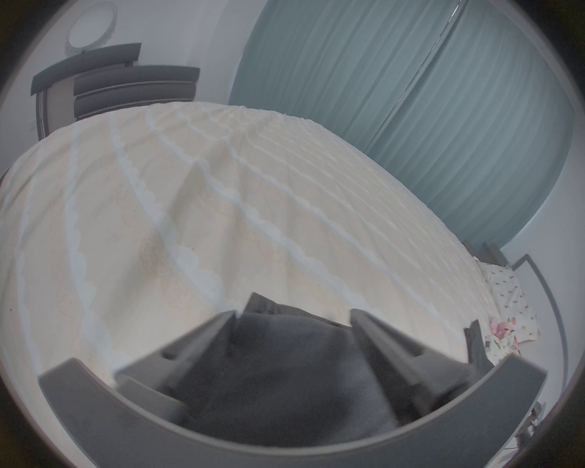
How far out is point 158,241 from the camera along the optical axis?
3.72 inches

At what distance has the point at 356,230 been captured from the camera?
0.223m

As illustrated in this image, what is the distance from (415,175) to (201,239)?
4.887 ft

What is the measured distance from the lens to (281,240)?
15.1 cm

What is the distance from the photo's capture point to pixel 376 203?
1.117 feet

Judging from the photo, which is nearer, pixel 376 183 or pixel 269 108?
pixel 376 183

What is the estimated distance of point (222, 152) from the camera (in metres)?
0.207

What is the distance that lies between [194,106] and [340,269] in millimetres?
496

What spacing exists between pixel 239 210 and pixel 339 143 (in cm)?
77.5

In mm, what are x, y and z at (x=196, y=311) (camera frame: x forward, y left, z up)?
(84, 60, -49)

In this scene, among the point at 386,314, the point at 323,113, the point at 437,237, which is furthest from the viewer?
the point at 323,113

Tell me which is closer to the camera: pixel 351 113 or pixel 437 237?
pixel 437 237

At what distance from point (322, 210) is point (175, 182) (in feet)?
0.598

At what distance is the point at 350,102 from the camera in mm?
1017

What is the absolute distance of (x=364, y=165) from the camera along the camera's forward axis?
604 mm

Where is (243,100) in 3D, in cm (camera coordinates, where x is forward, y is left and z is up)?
(143.3, 55.6, 152.8)

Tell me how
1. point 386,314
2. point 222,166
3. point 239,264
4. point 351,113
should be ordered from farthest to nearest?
point 351,113, point 222,166, point 386,314, point 239,264

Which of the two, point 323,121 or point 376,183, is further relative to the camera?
point 323,121

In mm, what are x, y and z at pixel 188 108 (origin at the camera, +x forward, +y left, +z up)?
(280, 253, 308)

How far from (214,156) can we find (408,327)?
0.326 meters

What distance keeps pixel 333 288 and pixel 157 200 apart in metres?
0.184

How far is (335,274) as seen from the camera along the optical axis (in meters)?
0.152

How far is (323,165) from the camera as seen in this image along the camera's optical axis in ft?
1.161
